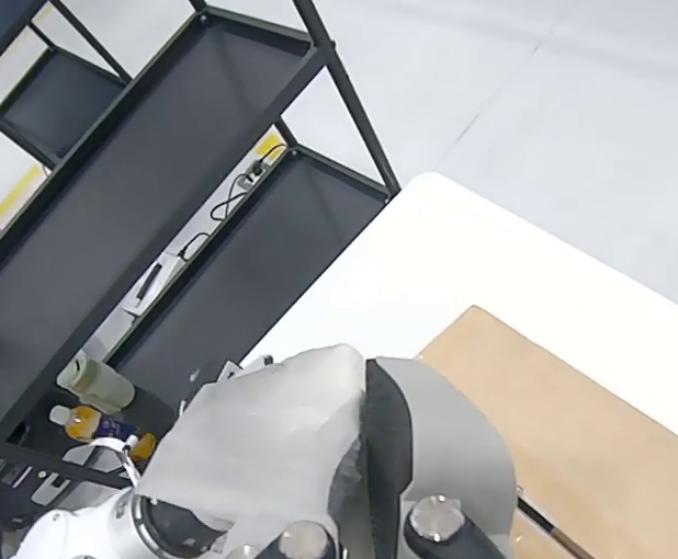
Along the viewing direction, how far away is the point at (101, 273) (centimetres)? Tell me briefly. Answer: Looking through the camera, the point at (101, 273) is about 84 centimeters away.
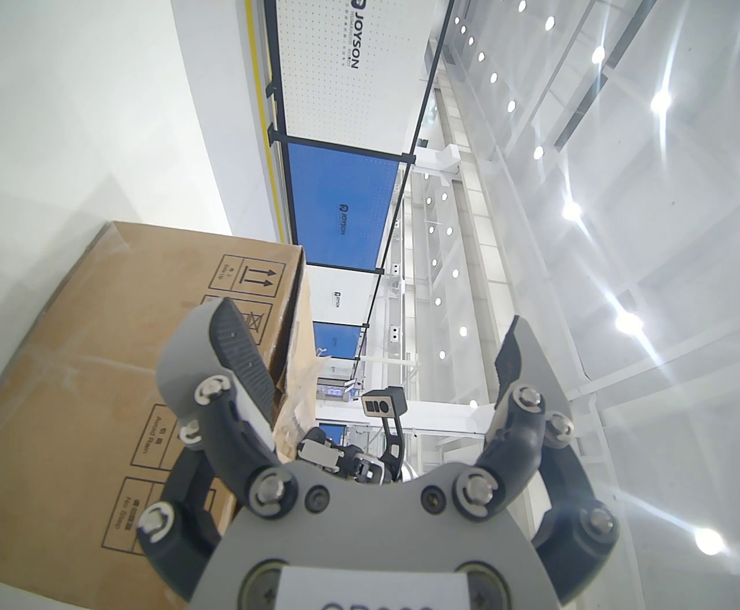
Along the viewing direction, how far away is the point at (271, 315) (centimetres)? Tell me briefly. Answer: Looking through the camera, the point at (271, 315) is about 19 centimeters away.
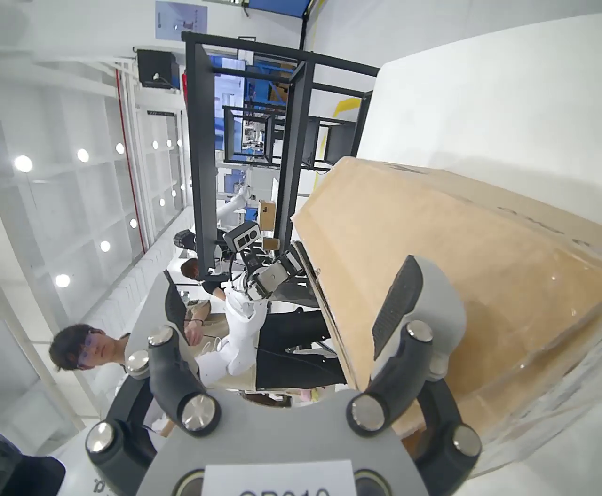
Along the viewing direction, how far away is the point at (519, 393) (centimetres)? Tell me briefly. Answer: Looking through the camera, the point at (519, 393) is about 9 centimeters away.
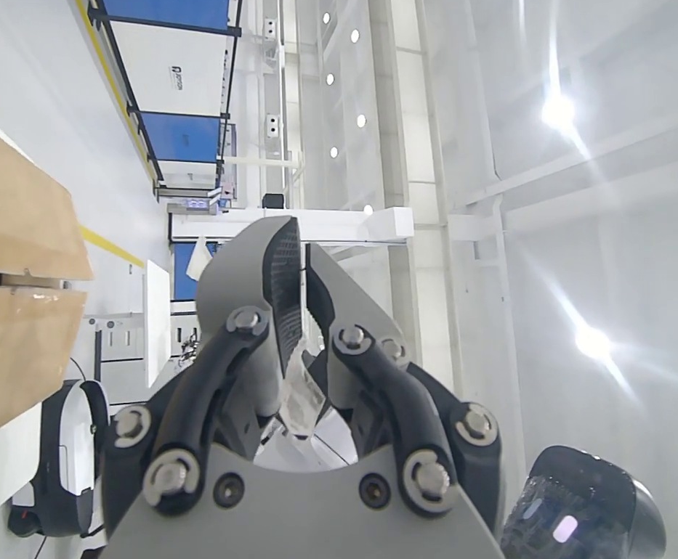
Along the viewing direction, how far away is the point at (1, 162) (centimetres)? Tell me briefly. Answer: Looking through the camera, the point at (1, 162) is about 24 centimeters away.
